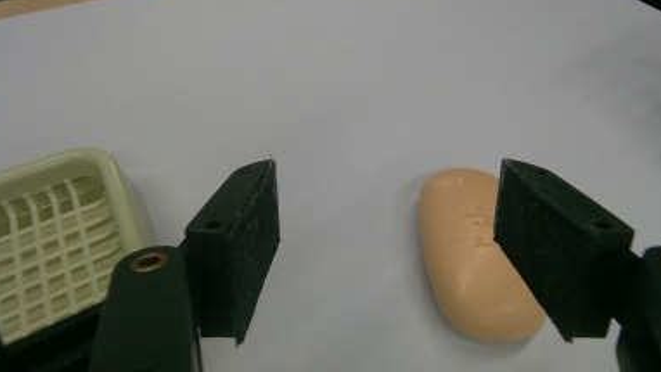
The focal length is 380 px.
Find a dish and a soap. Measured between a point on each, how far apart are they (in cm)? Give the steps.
Dish: at (40, 237), depth ≈ 17.3 cm
Soap: at (474, 256), depth ≈ 17.4 cm
Gap across the image ≈ 20.2 cm
Depth gap = 17.4 - 17.3 = 0.1 cm
Straight-line distance = √(gap across the image² + depth gap²) = √(20.2² + 0.1²) = 20.2 cm
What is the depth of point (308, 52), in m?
0.298
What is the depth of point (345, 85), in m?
0.277
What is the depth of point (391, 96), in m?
0.274
